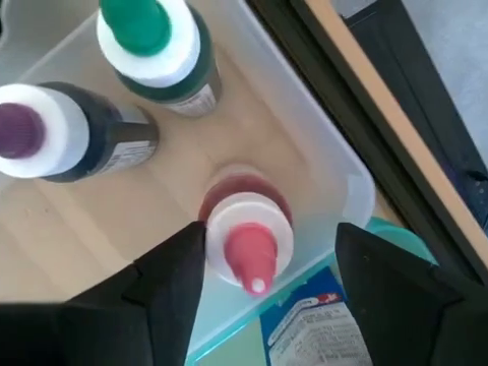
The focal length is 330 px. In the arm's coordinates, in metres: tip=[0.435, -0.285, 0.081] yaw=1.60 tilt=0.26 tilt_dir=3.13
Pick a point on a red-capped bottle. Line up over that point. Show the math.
Red-capped bottle: at (247, 236)
Spot straight below the gripper: (275, 237)
Gap right in the image ≈ -0.009 m
Gap up in the image ≈ 0.004 m
Image right, in the arm's axes = (cos(yaw), sin(yaw)) = (cos(1.60), sin(1.60)) = (-0.029, 1.000)
Image up, in the arm's axes = (-sin(yaw), cos(yaw)) = (-1.000, -0.029)
Move = gap right × image right + gap up × image up = -0.009 × (-0.029, 1.000) + 0.004 × (-1.000, -0.029) = (-0.004, -0.009) m
Goal = tip + move = (0.435, -0.285) + (-0.004, -0.009) = (0.431, -0.294) m
Distance to move = √((-0.004)² + (-0.009)²) = 0.010 m
Lined up before the move (within 0.02 m)? 0.010 < 0.02, so yes
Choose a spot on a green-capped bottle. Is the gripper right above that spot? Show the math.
Green-capped bottle: at (156, 41)
Spot straight below the gripper: (275, 237)
Gap right in the image ≈ -0.033 m
Gap up in the image ≈ 0.058 m
Image right, in the arm's axes = (cos(yaw), sin(yaw)) = (cos(1.60), sin(1.60)) = (-0.029, 1.000)
Image up, in the arm's axes = (-sin(yaw), cos(yaw)) = (-1.000, -0.029)
Move = gap right × image right + gap up × image up = -0.033 × (-0.029, 1.000) + 0.058 × (-1.000, -0.029) = (-0.057, -0.035) m
Goal = tip + move = (0.435, -0.285) + (-0.057, -0.035) = (0.378, -0.320) m
Distance to move = √((-0.057)² + (-0.035)²) = 0.067 m
Lined up (within 0.02 m)? 0.067 ≥ 0.02, so no
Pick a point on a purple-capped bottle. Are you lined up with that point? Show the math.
Purple-capped bottle: at (41, 132)
Spot straight below the gripper: (275, 237)
Gap right in the image ≈ -0.067 m
Gap up in the image ≈ 0.034 m
Image right, in the arm's axes = (cos(yaw), sin(yaw)) = (cos(1.60), sin(1.60)) = (-0.029, 1.000)
Image up, in the arm's axes = (-sin(yaw), cos(yaw)) = (-1.000, -0.029)
Move = gap right × image right + gap up × image up = -0.067 × (-0.029, 1.000) + 0.034 × (-1.000, -0.029) = (-0.032, -0.068) m
Goal = tip + move = (0.435, -0.285) + (-0.032, -0.068) = (0.403, -0.353) m
Distance to move = √((-0.032)² + (-0.068)²) = 0.075 m
Lined up (within 0.02 m)? 0.075 ≥ 0.02, so no
